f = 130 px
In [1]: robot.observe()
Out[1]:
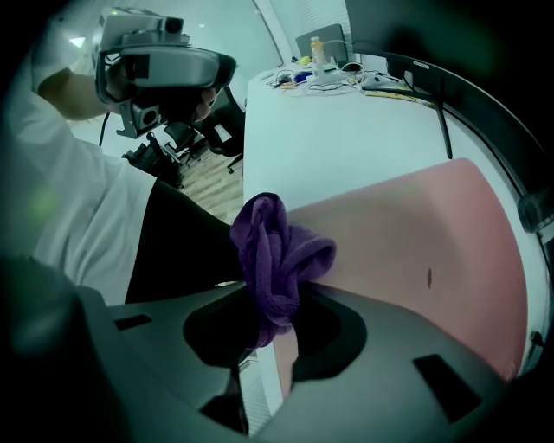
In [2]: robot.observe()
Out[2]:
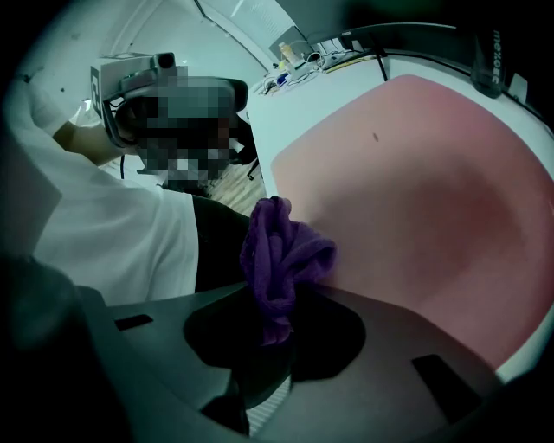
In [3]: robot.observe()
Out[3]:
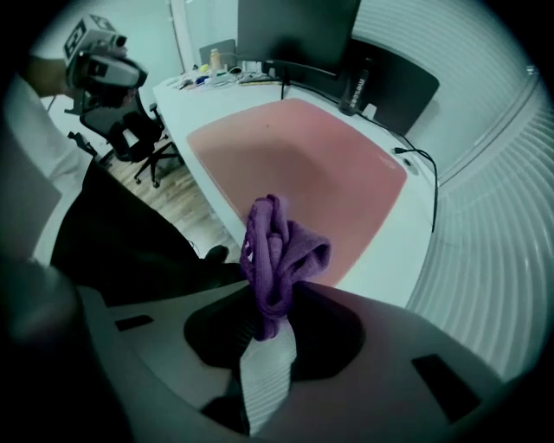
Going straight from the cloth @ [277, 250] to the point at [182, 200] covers 128.9 centimetres.
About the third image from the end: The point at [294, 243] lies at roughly 10.0 centimetres from the camera.
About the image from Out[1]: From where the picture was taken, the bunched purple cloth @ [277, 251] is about 9.4 centimetres away.
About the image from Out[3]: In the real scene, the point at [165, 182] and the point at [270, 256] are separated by 160.1 centimetres, point to point.
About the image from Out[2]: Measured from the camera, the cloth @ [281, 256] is 9.6 centimetres away.
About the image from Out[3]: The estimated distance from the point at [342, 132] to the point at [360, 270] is 33.5 centimetres.
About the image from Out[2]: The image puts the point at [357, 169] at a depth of 15.5 centimetres.
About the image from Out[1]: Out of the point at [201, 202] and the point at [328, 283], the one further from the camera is the point at [201, 202].
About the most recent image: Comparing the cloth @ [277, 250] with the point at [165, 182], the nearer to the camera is the cloth @ [277, 250].
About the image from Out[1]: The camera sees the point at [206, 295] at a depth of 6.4 centimetres.
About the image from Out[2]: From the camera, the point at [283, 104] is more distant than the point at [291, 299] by 31.6 centimetres.
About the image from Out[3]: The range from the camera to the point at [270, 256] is 10.1 centimetres.
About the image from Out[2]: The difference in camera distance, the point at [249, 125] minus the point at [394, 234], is 98.7 centimetres.
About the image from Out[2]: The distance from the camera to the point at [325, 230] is 15.9 centimetres.
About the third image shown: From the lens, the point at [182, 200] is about 103.3 centimetres away.
